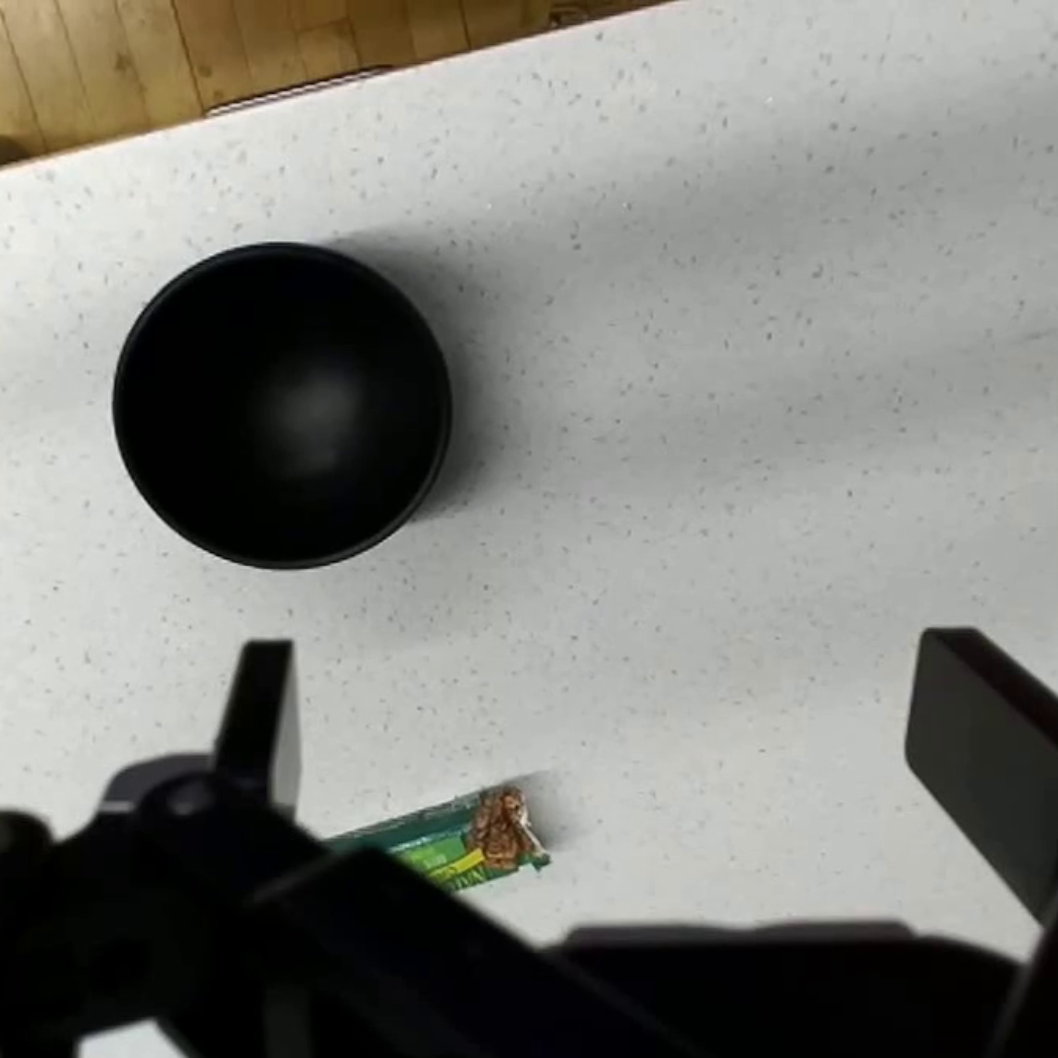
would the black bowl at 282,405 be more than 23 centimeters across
No
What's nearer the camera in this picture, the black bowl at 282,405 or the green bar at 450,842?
The black bowl
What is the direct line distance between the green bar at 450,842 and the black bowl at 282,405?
23.1 centimeters
